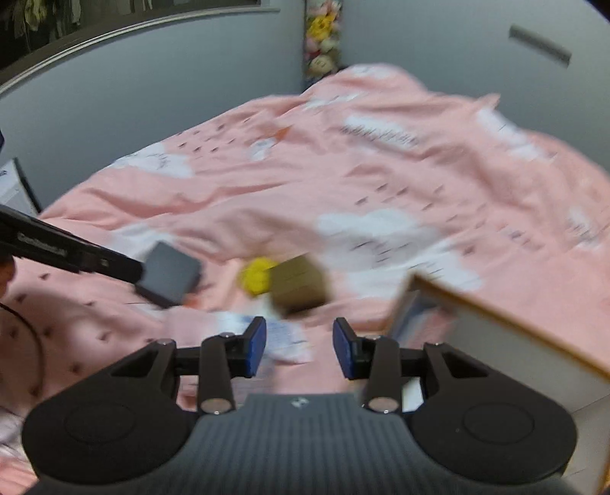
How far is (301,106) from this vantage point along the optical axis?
0.718 m

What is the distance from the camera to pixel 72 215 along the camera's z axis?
34.9cm

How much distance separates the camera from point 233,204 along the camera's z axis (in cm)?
43.0

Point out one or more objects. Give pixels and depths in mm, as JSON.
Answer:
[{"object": "brown cube box", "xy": [300, 288], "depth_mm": 329}, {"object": "dark grey box", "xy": [168, 280], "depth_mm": 333}, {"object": "white tube", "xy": [281, 339], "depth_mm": 323}, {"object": "tape measure", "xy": [258, 280], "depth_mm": 395}]

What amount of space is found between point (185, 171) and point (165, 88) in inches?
44.94

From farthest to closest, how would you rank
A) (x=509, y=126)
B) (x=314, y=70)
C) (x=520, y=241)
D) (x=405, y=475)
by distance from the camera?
(x=314, y=70) > (x=509, y=126) > (x=520, y=241) > (x=405, y=475)

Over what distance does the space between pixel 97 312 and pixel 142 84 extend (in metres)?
1.424

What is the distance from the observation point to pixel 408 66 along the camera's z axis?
1559mm

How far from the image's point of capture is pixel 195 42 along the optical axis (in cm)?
119.2

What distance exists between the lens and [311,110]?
690 millimetres

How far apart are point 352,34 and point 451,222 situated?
1.954 metres

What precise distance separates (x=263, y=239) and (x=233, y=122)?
15.56 inches

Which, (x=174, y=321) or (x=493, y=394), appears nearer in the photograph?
(x=493, y=394)

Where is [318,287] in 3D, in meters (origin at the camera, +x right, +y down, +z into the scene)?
(0.021, 0.037, 0.340)

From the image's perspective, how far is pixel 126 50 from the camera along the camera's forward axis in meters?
0.942

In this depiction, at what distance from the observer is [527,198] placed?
0.469 m

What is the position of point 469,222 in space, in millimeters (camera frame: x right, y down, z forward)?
(294, -58, 437)

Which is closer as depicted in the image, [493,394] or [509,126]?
[493,394]
